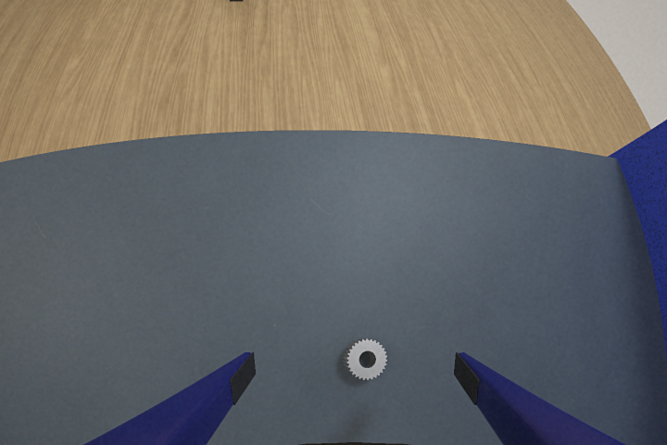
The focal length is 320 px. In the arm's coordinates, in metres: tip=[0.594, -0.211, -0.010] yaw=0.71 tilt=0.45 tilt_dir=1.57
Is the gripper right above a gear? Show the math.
Gear: at (372, 363)
Spot straight below the gripper: (331, 359)
Offset right in the picture ≈ 0.024 m
Offset up in the picture ≈ -0.002 m
Picture right, in the arm's axes = (cos(yaw), sin(yaw)) = (cos(0.71), sin(0.71)) = (0.758, 0.652)
Picture up, in the arm's axes = (-sin(yaw), cos(yaw)) = (-0.652, 0.758)
Move = offset right · picture right + offset up · picture up = 0.024 · (0.758, 0.652) + (-0.002) · (-0.652, 0.758) = (0.019, 0.014) m
Target = tip + move = (0.594, -0.211) + (0.019, 0.014) = (0.613, -0.197) m
Length of the move = √(0.019² + 0.014²) = 0.024 m
Lined up (within 0.02 m)? 0.024 ≥ 0.02, so no
